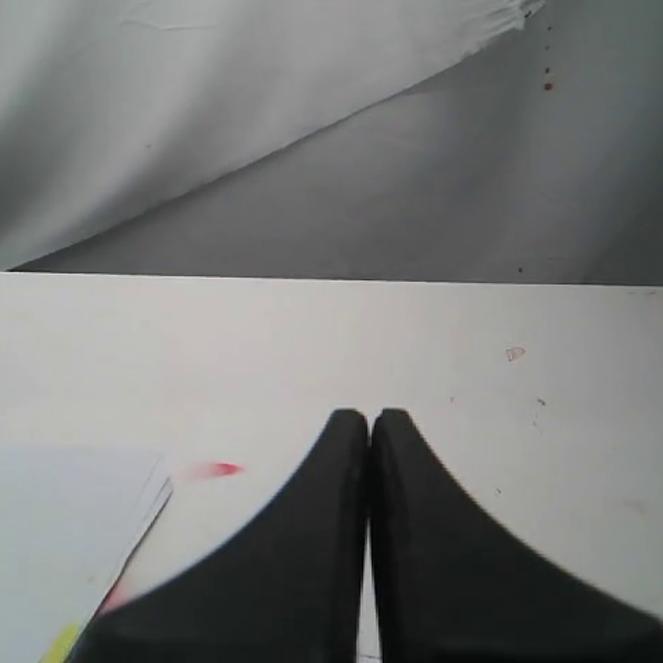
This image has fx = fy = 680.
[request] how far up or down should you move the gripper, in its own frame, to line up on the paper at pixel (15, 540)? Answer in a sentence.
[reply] To line the gripper up with the paper at pixel (15, 540) in its own frame, it must move 19.2 centimetres down.
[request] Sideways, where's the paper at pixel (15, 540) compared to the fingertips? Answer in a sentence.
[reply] The side offset from the fingertips to the paper at pixel (15, 540) works out to 19.6 centimetres to the left.
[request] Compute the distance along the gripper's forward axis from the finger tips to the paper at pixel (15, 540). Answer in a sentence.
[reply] The approach-axis offset between the TCP and the paper at pixel (15, 540) is 22.5 centimetres.
